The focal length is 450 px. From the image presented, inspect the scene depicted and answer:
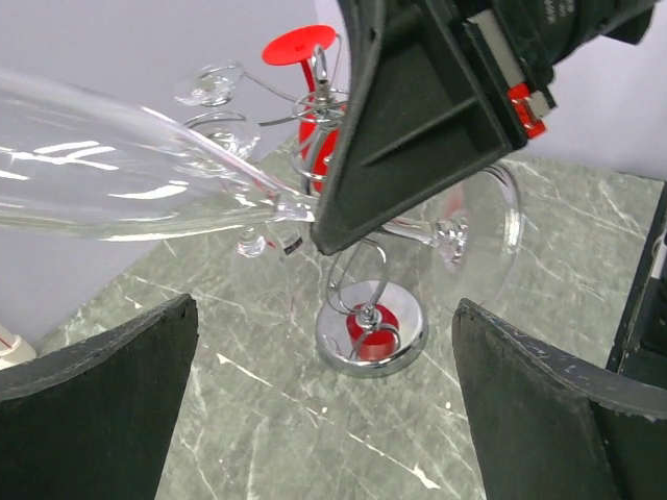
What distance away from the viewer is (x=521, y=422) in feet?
0.297

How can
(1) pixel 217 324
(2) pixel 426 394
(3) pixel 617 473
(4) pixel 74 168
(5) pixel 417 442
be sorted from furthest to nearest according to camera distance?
(1) pixel 217 324 > (2) pixel 426 394 > (5) pixel 417 442 > (4) pixel 74 168 > (3) pixel 617 473

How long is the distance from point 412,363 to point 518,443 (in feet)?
1.556

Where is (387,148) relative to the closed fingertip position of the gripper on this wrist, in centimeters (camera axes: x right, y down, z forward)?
(2.4, -5.7, 2.3)

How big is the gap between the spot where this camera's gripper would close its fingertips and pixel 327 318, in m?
0.465

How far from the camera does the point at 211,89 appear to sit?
1.297 feet

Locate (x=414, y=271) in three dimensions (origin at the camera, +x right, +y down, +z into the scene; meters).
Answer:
(0.119, 0.031, 0.659)

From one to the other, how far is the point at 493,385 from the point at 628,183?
0.765 metres

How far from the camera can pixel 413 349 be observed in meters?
0.552

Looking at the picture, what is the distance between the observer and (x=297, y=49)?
0.433 m

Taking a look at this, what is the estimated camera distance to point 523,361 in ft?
0.297

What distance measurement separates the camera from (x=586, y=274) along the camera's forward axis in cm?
60.2

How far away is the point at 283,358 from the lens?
58.8 cm

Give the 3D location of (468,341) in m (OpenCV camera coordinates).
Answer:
(0.039, 0.026, 0.129)

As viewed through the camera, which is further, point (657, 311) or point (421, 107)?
point (657, 311)

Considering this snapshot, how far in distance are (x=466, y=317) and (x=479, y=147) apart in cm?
7.7

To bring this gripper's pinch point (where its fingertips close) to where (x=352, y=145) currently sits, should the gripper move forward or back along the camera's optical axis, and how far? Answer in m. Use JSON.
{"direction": "forward", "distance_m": 0.024}

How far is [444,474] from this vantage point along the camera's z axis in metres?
0.453

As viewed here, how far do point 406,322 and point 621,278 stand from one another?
0.295 metres

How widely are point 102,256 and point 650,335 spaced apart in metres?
0.783

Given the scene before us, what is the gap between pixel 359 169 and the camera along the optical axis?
0.173 metres

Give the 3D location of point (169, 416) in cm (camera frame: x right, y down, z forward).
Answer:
(-4.5, 4.6, 12.5)

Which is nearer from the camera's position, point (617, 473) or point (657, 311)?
point (617, 473)

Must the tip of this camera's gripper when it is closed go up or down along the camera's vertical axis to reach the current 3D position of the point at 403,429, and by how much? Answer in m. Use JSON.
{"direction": "down", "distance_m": 0.181}

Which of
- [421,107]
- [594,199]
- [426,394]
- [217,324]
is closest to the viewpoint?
[421,107]

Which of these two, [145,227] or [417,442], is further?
[417,442]

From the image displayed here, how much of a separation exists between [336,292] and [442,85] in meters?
0.486
